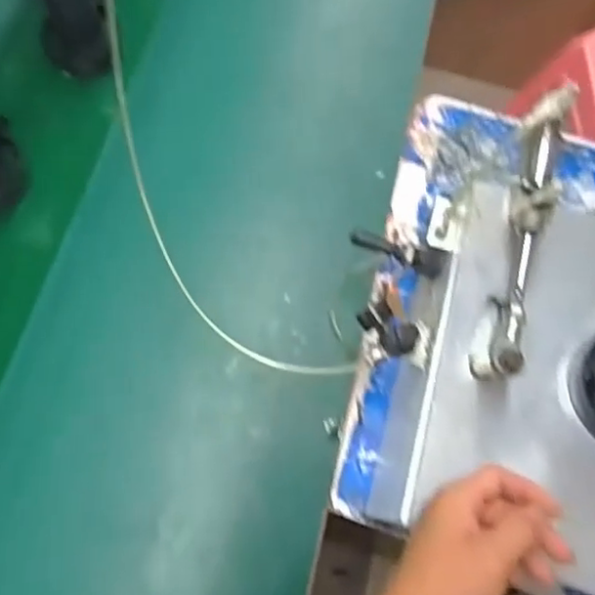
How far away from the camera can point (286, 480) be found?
2.104 feet

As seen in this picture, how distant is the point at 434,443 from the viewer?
0.542 meters

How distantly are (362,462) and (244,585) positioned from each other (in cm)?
16.1

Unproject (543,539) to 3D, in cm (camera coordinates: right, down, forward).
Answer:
(15.2, 14.9, 44.6)

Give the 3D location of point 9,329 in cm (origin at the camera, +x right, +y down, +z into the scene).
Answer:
(-33.7, 3.7, 70.2)

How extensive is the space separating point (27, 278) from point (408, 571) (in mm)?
522

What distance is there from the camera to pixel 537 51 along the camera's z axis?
1.371m

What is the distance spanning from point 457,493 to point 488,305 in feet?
0.583

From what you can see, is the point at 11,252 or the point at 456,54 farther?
the point at 456,54

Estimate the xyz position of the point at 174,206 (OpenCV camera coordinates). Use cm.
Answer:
(-14.3, -10.5, 69.2)

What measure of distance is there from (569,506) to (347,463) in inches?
8.32

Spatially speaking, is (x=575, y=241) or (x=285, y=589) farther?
(x=285, y=589)

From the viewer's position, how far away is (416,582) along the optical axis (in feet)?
1.331

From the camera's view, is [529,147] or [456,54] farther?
[456,54]

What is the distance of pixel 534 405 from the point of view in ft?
1.760

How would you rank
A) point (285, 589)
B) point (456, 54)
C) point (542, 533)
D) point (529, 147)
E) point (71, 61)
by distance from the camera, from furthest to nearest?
point (456, 54)
point (71, 61)
point (285, 589)
point (529, 147)
point (542, 533)

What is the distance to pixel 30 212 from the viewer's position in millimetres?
708

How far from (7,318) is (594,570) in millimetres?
605

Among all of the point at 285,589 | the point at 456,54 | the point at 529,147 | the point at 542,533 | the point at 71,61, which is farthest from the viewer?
the point at 456,54

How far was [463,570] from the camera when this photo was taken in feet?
1.337

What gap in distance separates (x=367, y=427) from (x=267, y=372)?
0.389 feet

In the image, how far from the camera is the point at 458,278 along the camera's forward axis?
567 mm

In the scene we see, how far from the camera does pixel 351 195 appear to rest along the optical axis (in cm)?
72.9
